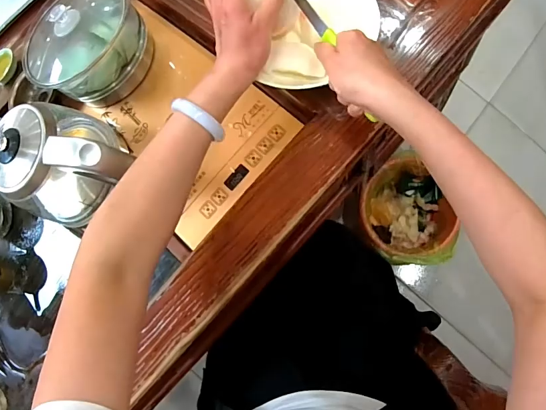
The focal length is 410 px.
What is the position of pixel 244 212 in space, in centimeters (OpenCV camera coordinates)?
(-3.1, 0.8, 43.8)

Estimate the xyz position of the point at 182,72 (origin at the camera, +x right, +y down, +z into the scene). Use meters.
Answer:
(-0.128, -0.185, 0.549)

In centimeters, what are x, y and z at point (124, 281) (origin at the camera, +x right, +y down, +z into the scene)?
(-11.9, 6.0, 30.8)

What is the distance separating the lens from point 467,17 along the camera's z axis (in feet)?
1.390

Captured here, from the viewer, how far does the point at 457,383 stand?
0.393 metres

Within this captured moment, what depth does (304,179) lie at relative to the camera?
430 mm

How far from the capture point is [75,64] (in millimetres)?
475

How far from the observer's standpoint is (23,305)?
0.507 metres

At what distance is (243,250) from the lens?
1.400ft

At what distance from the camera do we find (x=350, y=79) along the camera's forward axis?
1.060 feet

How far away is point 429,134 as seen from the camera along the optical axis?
0.295 meters

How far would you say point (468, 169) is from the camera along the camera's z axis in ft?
0.939
